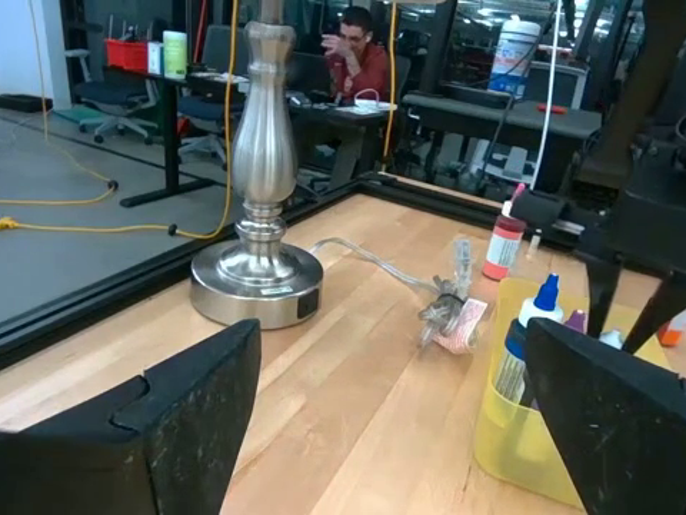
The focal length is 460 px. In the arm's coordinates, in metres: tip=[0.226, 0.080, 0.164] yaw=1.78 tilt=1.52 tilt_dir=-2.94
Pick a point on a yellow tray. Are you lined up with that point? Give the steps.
Yellow tray: at (516, 455)
Spot straight below the gripper: below the picture
Gap right in the picture ≈ 0.110 m
Gap up in the picture ≈ 0.115 m
Picture right, in the arm's axes = (cos(yaw), sin(yaw)) = (cos(1.78), sin(1.78)) = (-0.208, 0.978)
Picture up, in the arm's axes = (-sin(yaw), cos(yaw)) = (-0.978, -0.208)
Move = gap right × picture right + gap up × picture up = 0.110 × (-0.208, 0.978) + 0.115 × (-0.978, -0.208) = (-0.135, 0.084) m
New position = tip + move = (0.226, 0.080) + (-0.135, 0.084) = (0.091, 0.164) m
Length of the move = √((-0.135)² + 0.084²) = 0.159 m
Lined up (within 0.02 m)? 0.159 ≥ 0.02, so no
